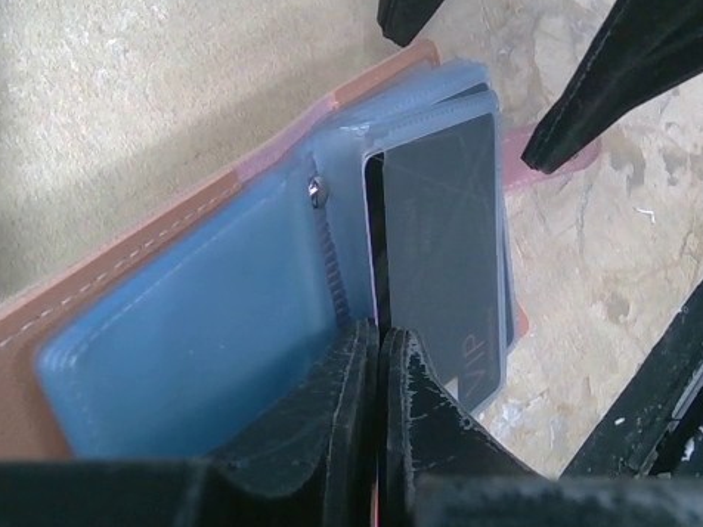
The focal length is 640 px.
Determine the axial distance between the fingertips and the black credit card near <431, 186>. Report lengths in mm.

~28 millimetres.

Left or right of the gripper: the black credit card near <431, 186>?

Right.

